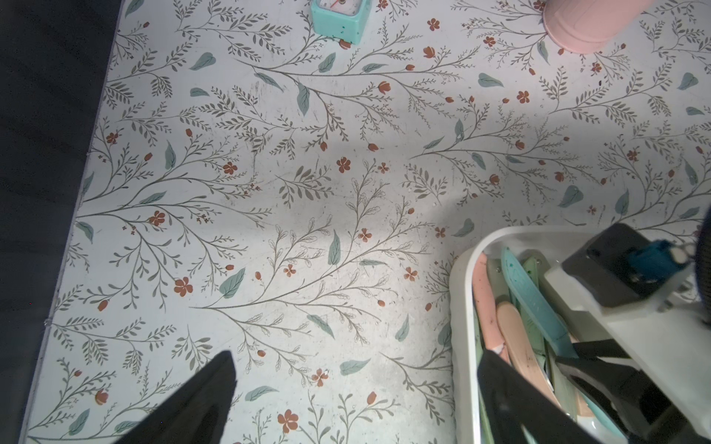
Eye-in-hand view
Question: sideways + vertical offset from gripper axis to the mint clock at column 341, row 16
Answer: left: 1.5 cm, up: 15.5 cm

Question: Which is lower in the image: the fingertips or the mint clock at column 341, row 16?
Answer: the fingertips

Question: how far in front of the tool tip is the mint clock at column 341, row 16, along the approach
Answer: roughly 28.8 cm

